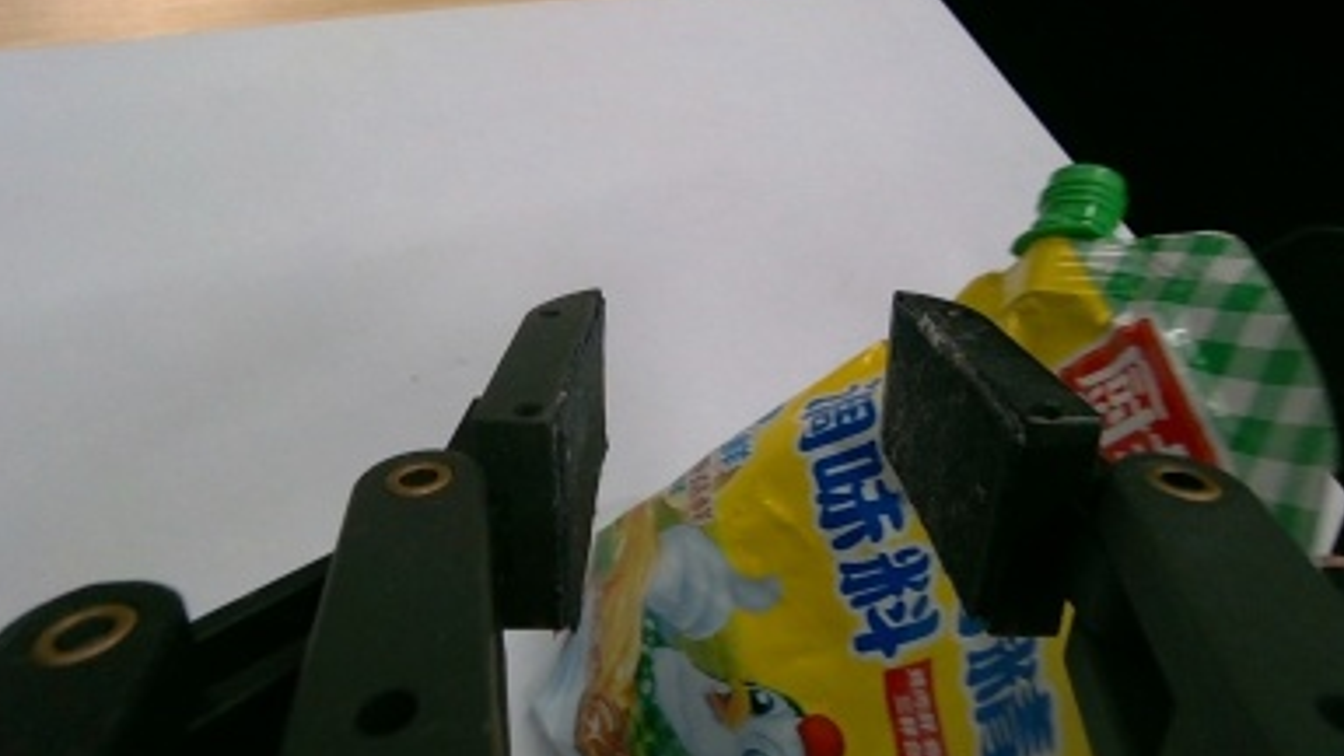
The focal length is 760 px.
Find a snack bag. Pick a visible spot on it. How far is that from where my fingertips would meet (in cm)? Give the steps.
Where the fingertips would meet: at (739, 356), depth ≈ 11.2 cm
Snack bag: at (1149, 316), depth ≈ 13.0 cm
Ahead = object depth − fingertip depth = 13.0 − 11.2 = 1.8 cm
Right of the fingertips ≈ 7.3 cm
Down from the fingertips ≈ -0.7 cm
Distance = √(ahead² + right² + down²) = √(1.8² + 7.3² + (-0.7)²) = 7.6 cm
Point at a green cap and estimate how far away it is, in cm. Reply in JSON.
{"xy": [1083, 204], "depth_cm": 15.4}
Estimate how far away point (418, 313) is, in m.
0.272
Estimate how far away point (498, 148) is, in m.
0.325
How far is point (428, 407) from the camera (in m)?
0.257
